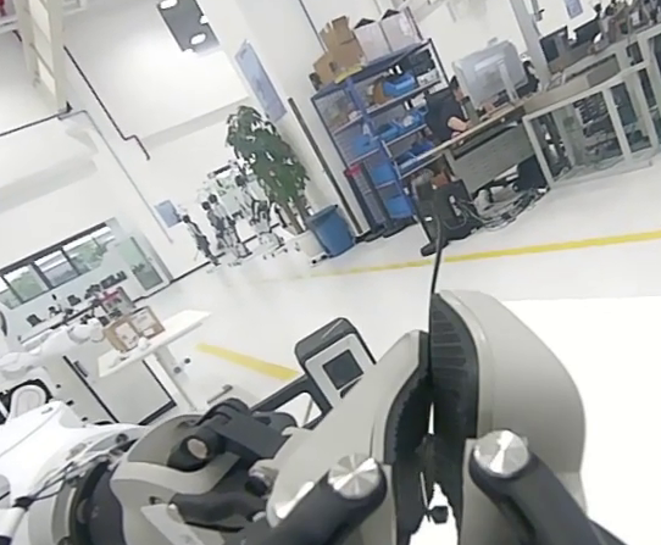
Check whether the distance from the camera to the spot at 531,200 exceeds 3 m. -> Yes.
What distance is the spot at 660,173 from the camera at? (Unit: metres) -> 3.05
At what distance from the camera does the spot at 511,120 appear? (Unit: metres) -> 4.01
